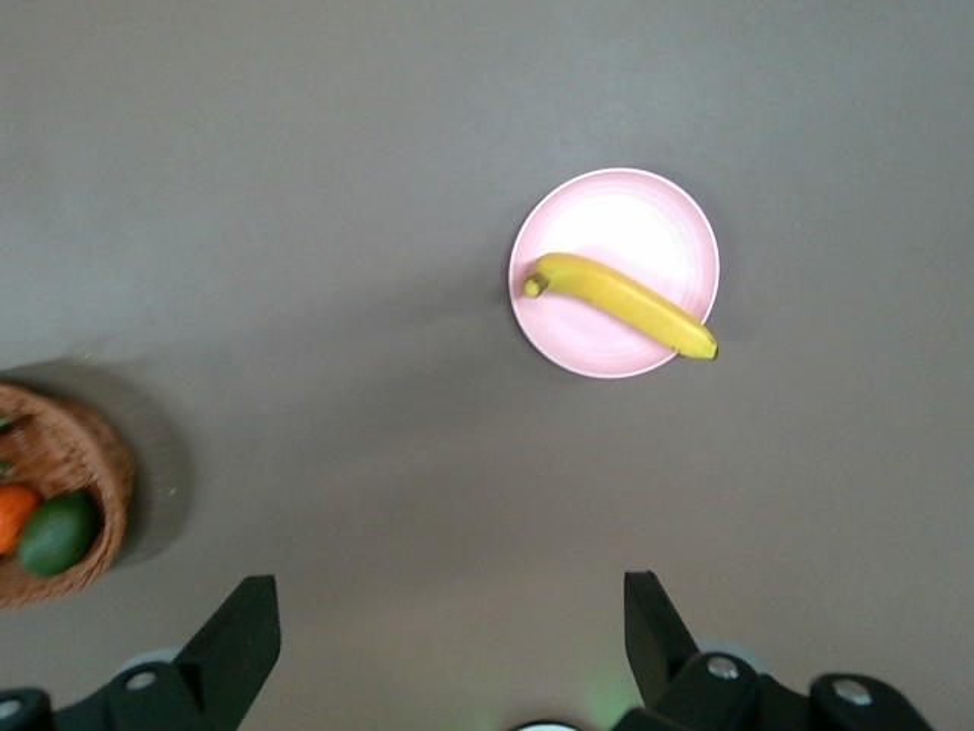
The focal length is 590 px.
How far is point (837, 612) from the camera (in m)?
0.669
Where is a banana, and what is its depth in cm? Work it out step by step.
Pixel: (624, 302)
Edges: (533, 268), (711, 335)
Size in pixels = sqrt((711 - 533)^2 + (335 - 268)^2) = 190 px
True size ≈ 17.4 cm
Distance from the camera = focal length * true size / size in pixels = 590 * 17.4 / 190 = 54.0 cm
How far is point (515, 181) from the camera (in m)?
0.560
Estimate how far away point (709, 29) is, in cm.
51.9
